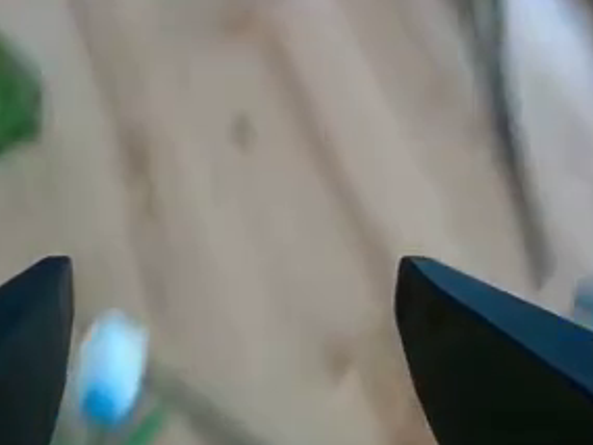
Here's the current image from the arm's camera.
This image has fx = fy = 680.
So how far is pixel <300, 248> from pixel <485, 148>, in millimeters? Use a full sentence.
The real-world distance between pixel <300, 248> and pixel <485, 148> is approximately 136mm.

So how far is pixel <473, 90> from pixel <292, 119>, in millimeters? Use a full sentence.
The real-world distance between pixel <473, 90> and pixel <292, 119> is approximately 120mm.

So how far is pixel <562, 165> from pixel <63, 46>, in millimeters? Use a full sentence.
The real-world distance between pixel <562, 165> and pixel <63, 46> is approximately 319mm.

Pixel <300, 248> is how far from the camera, in millimeters? Use a full sentence.
The photo places pixel <300, 248> at a depth of 388mm.

Tell me the distance from the camera to pixel <485, 148>. (Unit: millimeters) Use a full sentence.
Relative to the camera, pixel <485, 148> sits at a depth of 433mm.

How far off is pixel <473, 90> from whoever took this picture, in millimeters? Use a full sentence.
From where the picture was taken, pixel <473, 90> is about 449mm away.

What depth does the camera see pixel <63, 46> at, in millimeters? Use a full sentence.
In camera coordinates, pixel <63, 46> has a depth of 414mm.

